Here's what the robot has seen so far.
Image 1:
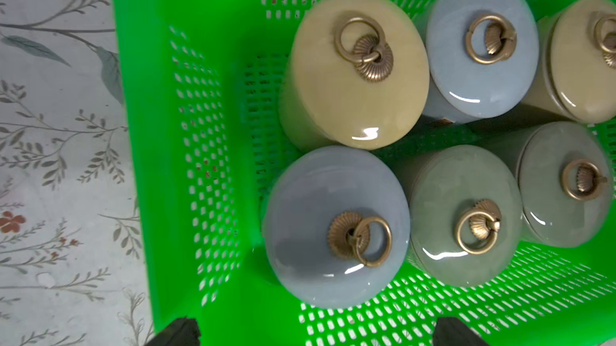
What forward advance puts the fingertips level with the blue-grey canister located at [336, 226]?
4.0 centimeters
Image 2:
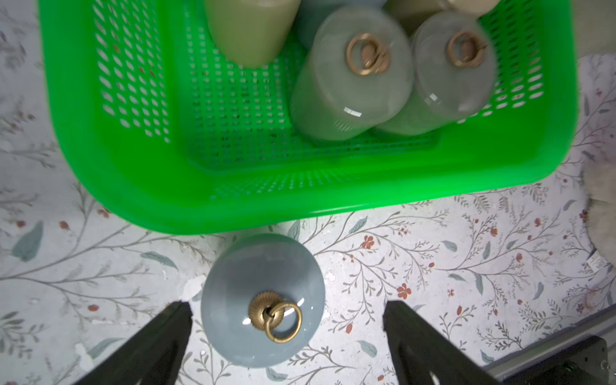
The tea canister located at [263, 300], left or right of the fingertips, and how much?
1.7 centimeters left
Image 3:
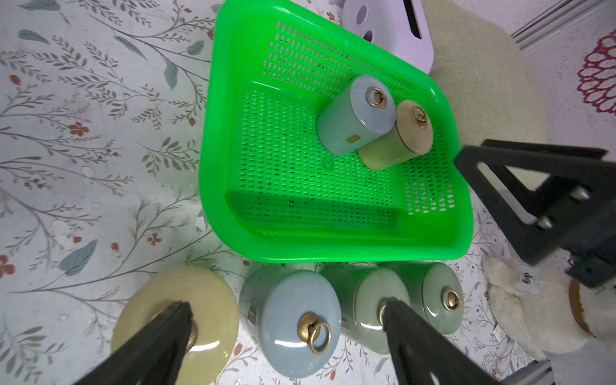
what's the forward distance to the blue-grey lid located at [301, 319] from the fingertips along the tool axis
5.0 centimeters
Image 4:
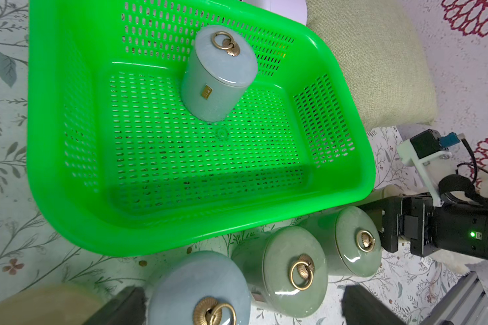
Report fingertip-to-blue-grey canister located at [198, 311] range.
8.1 centimeters
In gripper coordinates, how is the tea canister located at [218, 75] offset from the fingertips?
3.4 centimeters left / 6.7 centimeters up / 20.0 centimeters forward
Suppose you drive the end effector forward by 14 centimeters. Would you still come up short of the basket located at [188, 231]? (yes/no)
no
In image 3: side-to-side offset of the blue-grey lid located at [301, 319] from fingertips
0.6 centimeters right
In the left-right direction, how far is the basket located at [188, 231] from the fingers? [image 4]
4.6 centimeters left
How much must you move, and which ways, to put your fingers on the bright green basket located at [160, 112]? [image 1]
6.9 centimeters left / 6.2 centimeters up / 5.0 centimeters forward
